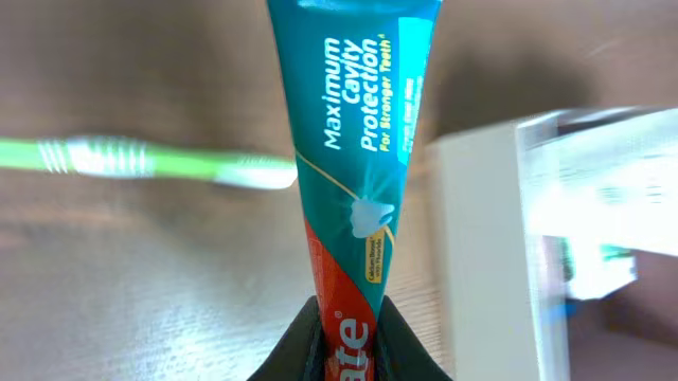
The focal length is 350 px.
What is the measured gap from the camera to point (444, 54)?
28.8cm

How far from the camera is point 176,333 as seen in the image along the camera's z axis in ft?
0.681

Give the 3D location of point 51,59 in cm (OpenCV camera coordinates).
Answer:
(-16.2, -7.4, 19.0)

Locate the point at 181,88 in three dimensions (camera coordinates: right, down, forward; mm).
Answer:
(-100, -64, 214)

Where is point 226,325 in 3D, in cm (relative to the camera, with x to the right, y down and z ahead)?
(-7.3, 8.6, 21.8)

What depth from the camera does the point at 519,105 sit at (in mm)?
317

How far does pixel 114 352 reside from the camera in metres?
0.196

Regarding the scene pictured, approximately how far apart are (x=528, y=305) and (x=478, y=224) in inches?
2.16

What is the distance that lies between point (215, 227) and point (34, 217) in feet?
0.307

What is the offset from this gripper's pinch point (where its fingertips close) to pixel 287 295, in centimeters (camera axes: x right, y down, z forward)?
(-3.5, 3.7, 13.8)

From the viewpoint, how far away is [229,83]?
0.737 ft

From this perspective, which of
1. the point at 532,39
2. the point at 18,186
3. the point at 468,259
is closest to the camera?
the point at 18,186

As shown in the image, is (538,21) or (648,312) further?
(648,312)

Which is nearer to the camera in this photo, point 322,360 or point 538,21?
point 322,360

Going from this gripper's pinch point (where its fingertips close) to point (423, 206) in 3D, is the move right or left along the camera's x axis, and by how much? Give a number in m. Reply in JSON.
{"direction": "right", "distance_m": 0.066}

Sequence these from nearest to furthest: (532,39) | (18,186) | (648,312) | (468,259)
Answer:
(18,186) → (468,259) → (532,39) → (648,312)

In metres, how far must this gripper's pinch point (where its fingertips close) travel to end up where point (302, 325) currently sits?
0.021

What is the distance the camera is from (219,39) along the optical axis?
223 mm

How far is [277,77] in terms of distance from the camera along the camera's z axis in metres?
0.236

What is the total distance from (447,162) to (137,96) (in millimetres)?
207

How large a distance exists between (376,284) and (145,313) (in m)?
0.192

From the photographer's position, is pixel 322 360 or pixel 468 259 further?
pixel 468 259

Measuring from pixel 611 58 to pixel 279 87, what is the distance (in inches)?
14.49

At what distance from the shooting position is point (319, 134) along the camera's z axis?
0.059m

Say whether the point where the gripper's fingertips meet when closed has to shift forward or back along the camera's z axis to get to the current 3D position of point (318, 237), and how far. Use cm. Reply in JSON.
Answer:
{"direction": "back", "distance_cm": 3.1}

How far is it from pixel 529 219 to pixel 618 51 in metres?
0.312

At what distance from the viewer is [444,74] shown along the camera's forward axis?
0.287m
